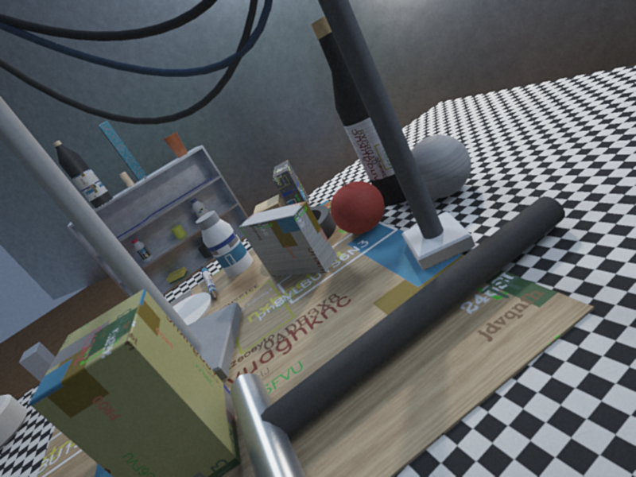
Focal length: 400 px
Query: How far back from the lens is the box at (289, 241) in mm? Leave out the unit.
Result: 438
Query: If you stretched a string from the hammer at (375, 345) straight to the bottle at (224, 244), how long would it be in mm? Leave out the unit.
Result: 323
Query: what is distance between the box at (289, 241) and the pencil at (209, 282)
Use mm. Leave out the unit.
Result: 181
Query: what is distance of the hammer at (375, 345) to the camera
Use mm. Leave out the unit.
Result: 273
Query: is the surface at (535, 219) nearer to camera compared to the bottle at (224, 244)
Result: yes
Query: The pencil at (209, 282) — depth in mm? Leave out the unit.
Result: 558
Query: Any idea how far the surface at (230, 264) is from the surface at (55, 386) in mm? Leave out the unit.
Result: 336
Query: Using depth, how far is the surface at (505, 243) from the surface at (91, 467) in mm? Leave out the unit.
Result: 397
